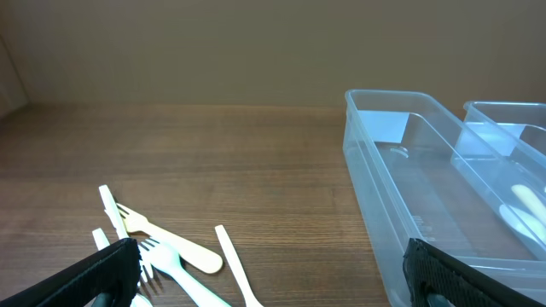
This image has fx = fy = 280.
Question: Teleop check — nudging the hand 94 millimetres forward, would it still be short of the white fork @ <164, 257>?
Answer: Yes

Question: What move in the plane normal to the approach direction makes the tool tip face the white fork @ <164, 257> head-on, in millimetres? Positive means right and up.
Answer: [-105, -134]

